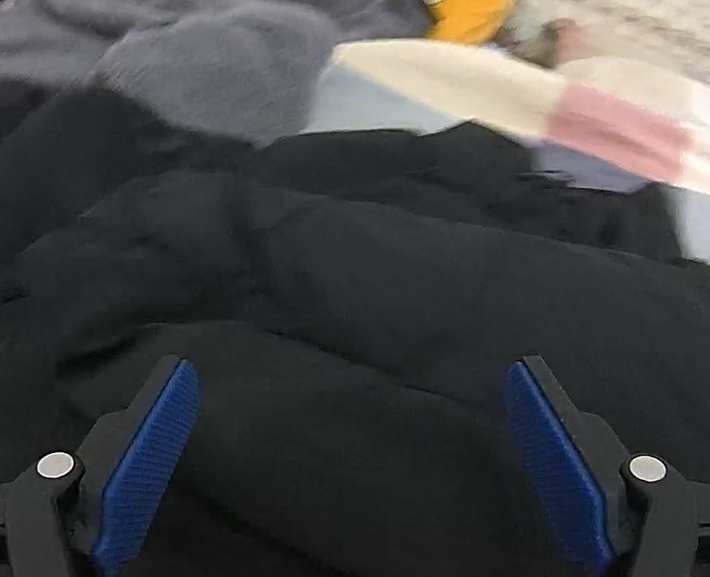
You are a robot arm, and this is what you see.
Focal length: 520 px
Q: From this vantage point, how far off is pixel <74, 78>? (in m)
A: 0.431 meters
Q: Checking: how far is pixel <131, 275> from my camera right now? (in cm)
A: 19.1 centimeters
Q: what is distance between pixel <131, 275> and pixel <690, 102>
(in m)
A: 0.787 meters
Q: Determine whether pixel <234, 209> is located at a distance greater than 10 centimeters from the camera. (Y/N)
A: Y
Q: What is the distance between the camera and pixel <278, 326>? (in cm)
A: 18.7 centimeters
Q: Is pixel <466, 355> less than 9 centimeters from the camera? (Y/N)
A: N
